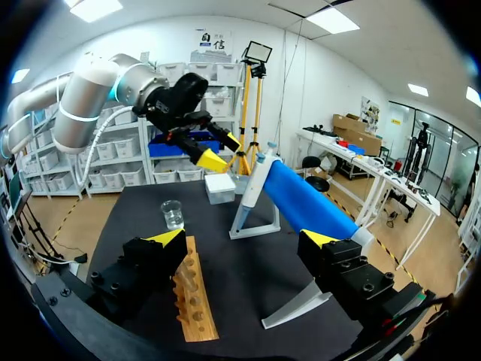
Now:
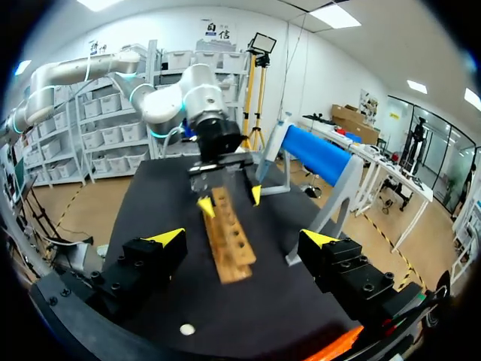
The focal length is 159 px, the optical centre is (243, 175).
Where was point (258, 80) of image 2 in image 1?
[254, 92]
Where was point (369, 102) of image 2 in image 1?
[370, 109]
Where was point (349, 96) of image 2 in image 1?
[350, 105]
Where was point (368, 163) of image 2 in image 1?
[372, 176]
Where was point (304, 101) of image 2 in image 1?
[304, 112]
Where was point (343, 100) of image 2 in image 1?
[344, 109]
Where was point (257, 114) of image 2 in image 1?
[254, 128]
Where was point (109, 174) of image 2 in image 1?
[104, 189]
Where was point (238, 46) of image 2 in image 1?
[234, 56]
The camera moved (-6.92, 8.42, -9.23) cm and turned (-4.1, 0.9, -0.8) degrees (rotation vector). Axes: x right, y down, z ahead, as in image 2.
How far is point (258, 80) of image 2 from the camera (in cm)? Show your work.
Match in image 1: (254, 92)
Lens distortion: too large to triangulate
Depth ≈ 215.8 cm
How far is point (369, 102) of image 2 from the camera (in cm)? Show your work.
Match in image 1: (370, 109)
Lens distortion: too large to triangulate
Depth ≈ 302.5 cm
